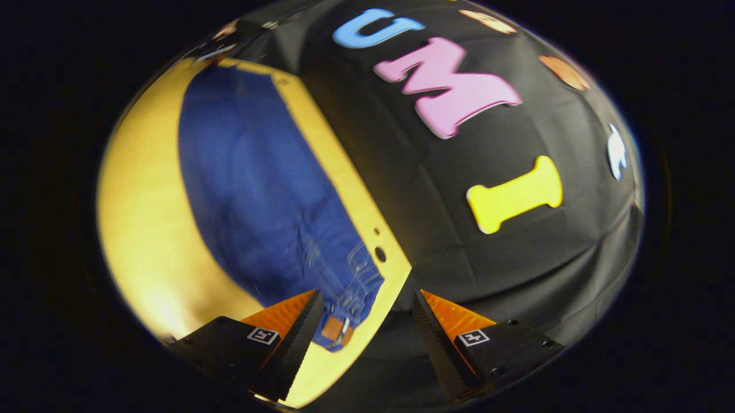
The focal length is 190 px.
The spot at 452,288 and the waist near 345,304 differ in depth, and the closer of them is the waist near 345,304.
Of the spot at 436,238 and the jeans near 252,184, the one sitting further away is the spot at 436,238.
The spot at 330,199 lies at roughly 441 mm from the camera.
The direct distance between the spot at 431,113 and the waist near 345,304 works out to 535 mm.
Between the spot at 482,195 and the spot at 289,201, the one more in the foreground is the spot at 289,201.
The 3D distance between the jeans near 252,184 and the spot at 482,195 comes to 522 mm.
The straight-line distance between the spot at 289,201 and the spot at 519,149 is 564 mm.
